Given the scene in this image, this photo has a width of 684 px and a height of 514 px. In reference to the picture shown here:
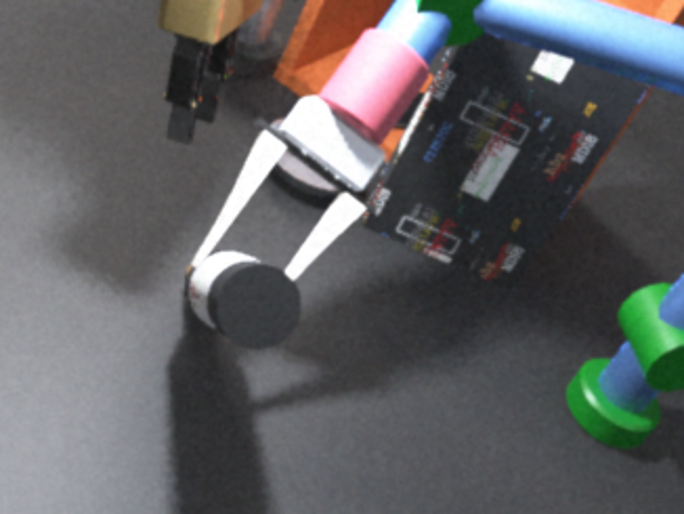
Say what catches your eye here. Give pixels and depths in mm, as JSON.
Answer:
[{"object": "box", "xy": [498, 154], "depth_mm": 1135}]

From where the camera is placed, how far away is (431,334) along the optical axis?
44.57 inches

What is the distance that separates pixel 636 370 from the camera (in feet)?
3.537

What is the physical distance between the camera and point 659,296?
1068 millimetres

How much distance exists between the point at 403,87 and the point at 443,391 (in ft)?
1.012

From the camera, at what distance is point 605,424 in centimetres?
109.7

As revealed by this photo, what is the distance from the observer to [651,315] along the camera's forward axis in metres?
1.058

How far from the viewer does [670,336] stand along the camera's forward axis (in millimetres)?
1036

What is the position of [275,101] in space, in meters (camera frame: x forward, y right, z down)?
(1.321, -0.075, -0.177)

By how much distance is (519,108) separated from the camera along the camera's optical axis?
110.0 cm

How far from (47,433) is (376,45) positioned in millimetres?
389

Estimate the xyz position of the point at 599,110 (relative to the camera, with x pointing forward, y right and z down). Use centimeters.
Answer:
(108.8, 24.6, -14.0)

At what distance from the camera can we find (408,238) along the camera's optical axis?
1214 millimetres
